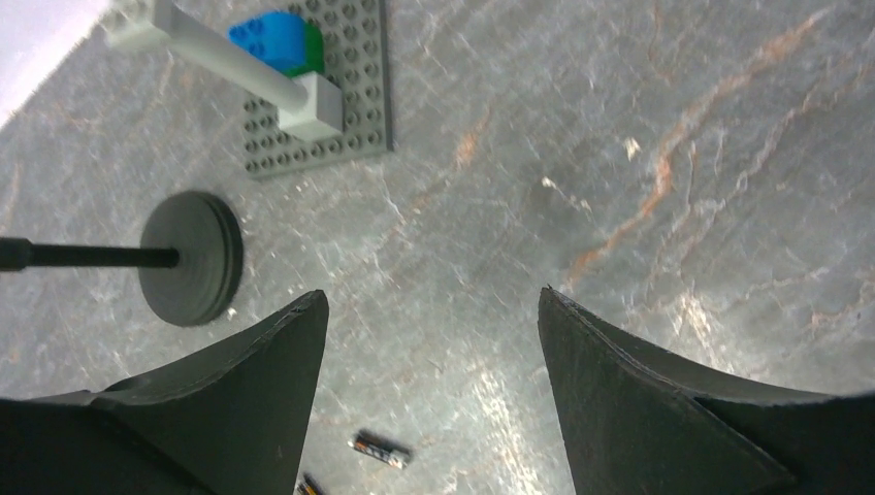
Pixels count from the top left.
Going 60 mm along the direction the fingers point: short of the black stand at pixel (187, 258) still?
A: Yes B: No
A
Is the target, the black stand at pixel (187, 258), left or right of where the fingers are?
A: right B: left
B
